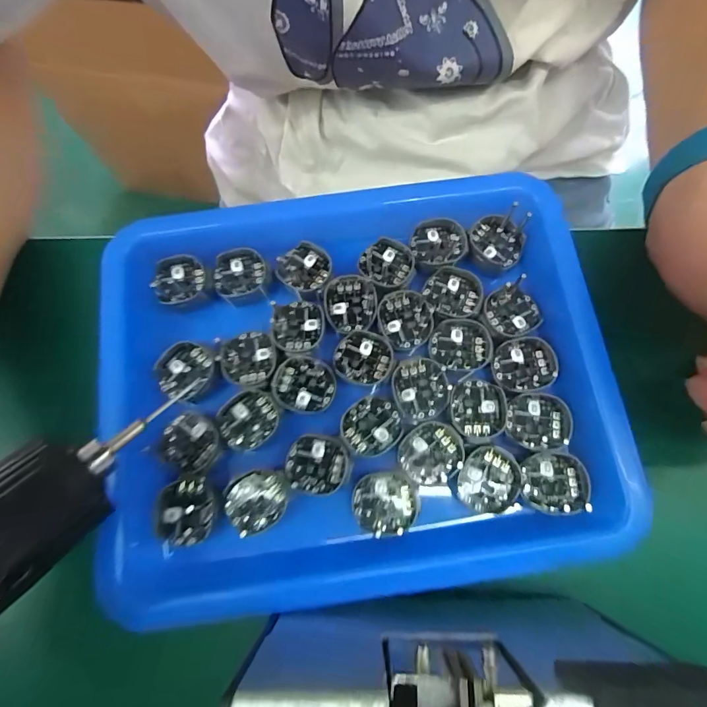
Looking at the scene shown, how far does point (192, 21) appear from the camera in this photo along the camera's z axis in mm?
214

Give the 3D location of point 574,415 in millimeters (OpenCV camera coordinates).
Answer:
(96, 27, 175)

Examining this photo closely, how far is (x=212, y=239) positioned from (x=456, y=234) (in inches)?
4.78

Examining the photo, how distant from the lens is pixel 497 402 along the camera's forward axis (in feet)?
0.59

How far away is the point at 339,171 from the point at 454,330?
183 millimetres

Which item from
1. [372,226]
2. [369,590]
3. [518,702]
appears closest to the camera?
[518,702]

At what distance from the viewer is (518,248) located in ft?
0.65

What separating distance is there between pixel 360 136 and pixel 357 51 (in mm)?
69

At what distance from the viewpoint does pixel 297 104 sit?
283mm

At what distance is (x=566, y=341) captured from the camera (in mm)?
180

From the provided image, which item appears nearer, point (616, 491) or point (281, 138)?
point (616, 491)

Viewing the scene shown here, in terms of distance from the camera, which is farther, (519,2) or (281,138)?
(281,138)

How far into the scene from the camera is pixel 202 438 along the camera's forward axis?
0.18 m

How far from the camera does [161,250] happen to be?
0.630 feet

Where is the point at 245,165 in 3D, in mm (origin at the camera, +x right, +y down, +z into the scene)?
(-92, -160, 341)

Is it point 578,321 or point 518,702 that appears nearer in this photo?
point 518,702

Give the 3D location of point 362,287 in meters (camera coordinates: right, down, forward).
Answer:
(0.004, -0.032, 0.196)

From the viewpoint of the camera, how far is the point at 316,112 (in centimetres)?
28.1

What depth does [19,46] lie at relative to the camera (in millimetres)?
230

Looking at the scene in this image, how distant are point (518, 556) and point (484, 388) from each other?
0.225 ft

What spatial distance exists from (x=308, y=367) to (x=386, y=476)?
2.37 inches

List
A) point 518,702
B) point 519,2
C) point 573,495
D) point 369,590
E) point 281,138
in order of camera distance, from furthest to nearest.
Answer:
point 281,138, point 519,2, point 573,495, point 369,590, point 518,702

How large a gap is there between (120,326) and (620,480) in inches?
8.66
